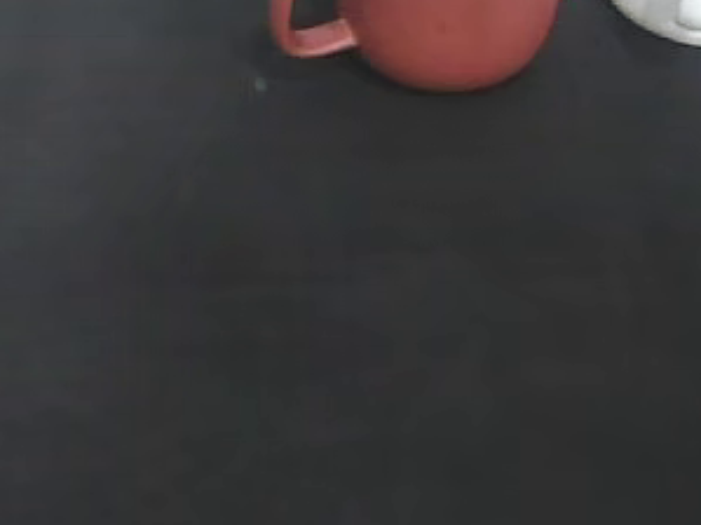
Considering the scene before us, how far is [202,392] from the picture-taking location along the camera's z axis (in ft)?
1.173

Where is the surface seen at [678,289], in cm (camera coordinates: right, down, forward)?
(11.3, 0.9, 39.5)

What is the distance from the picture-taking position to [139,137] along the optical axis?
44.2 centimetres

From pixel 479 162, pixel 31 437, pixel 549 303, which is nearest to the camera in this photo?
pixel 31 437

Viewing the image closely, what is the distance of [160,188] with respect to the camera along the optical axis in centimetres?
42.3

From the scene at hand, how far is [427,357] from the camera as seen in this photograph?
37.0cm

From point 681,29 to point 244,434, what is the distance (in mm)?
269

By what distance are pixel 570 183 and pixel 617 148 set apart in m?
0.030

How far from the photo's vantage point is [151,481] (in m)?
0.334

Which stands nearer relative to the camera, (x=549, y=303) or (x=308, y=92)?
(x=549, y=303)

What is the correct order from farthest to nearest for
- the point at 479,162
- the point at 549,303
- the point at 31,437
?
the point at 479,162 > the point at 549,303 > the point at 31,437

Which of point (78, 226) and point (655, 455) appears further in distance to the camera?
point (78, 226)

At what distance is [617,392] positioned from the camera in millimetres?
363

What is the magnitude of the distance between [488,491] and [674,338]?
0.090 meters

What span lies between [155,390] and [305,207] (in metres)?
0.096

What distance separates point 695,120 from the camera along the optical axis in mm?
461

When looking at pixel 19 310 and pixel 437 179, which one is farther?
pixel 437 179

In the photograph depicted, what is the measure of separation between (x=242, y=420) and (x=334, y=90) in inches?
6.61

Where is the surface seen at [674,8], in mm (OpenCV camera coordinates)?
(135, -106, 486)

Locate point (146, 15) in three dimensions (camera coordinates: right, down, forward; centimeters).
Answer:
(-8.7, -10.5, 49.9)

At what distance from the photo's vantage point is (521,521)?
32.8 cm

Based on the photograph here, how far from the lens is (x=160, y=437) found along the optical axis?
34.5 cm
